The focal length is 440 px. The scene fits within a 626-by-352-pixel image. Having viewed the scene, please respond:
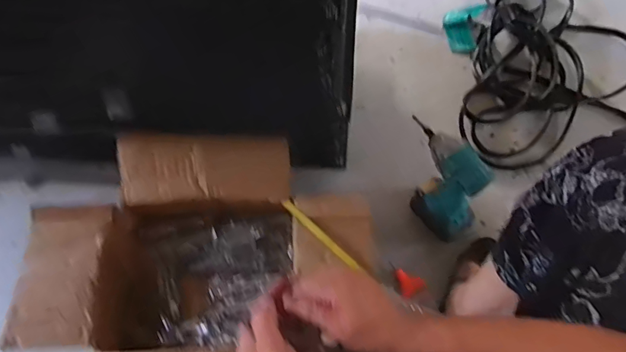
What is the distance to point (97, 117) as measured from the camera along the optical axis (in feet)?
2.587

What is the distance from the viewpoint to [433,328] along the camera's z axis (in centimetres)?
41.9

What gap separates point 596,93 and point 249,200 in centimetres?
92.1

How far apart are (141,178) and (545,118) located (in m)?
0.918

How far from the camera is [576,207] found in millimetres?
517

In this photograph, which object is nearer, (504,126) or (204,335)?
(204,335)

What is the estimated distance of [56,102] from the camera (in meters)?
0.773

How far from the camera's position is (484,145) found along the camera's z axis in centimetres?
105.4

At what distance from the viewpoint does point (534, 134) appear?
1054 millimetres

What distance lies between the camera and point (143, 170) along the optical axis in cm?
88.0

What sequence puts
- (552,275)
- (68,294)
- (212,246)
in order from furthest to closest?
1. (212,246)
2. (68,294)
3. (552,275)

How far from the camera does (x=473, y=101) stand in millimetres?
1126

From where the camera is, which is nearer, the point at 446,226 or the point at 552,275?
the point at 552,275

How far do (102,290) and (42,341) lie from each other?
0.122 m

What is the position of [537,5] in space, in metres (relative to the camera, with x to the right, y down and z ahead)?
(0.616, -0.467, 1.215)

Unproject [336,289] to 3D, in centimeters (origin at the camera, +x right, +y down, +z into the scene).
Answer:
(2.2, 10.8, 42.3)

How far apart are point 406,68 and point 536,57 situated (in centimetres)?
32.2

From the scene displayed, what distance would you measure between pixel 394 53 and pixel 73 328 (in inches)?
38.85

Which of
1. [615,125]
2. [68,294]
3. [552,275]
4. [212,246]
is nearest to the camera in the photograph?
[552,275]

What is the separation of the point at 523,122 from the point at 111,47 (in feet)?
2.968

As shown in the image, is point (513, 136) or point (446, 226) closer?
point (446, 226)

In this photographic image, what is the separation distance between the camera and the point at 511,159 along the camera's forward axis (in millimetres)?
1005

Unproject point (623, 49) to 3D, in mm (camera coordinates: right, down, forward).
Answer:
(789, -322, 1127)
